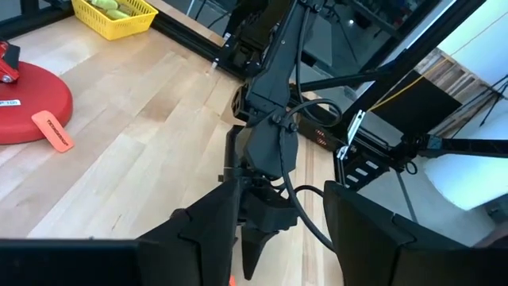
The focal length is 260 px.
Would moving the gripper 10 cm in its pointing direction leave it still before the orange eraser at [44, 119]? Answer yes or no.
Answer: Yes
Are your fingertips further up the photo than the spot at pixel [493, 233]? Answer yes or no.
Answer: Yes
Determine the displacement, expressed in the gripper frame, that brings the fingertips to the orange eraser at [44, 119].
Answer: Left by 29.9 cm; down by 2.9 cm; forward by 24.0 cm
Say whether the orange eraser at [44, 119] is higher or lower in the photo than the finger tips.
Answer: Higher
